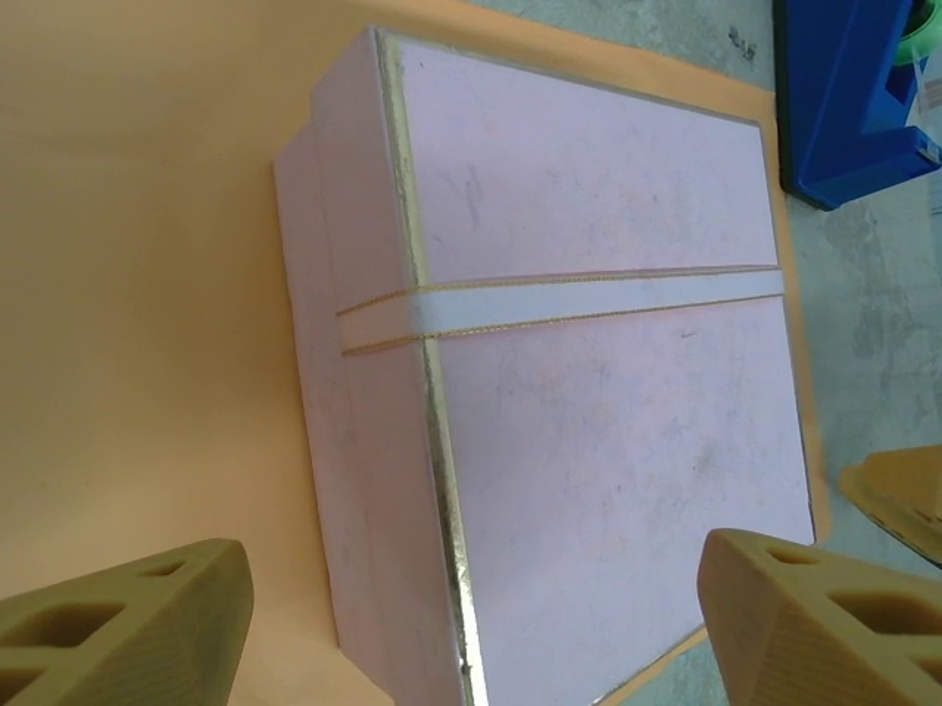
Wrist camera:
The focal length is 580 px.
<question>When the paper near (149, 294) is moved to the gift box near (589, 427), does it go right or left in the photo?</question>
<answer>Right</answer>
<question>What vertical direction in the picture is the paper near (149, 294) from the gift box near (589, 427), up or down?</question>
<answer>Up</answer>
